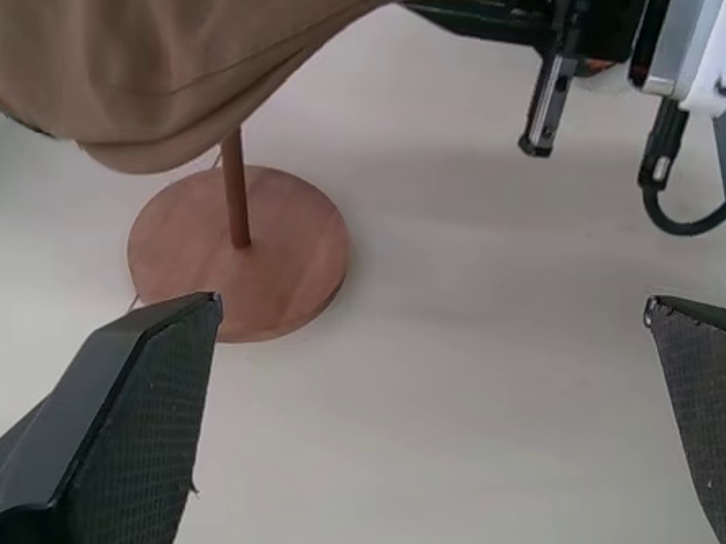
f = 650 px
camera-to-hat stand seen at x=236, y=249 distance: 41.2cm
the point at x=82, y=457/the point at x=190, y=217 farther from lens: The point at x=190, y=217
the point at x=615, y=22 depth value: 25.6cm
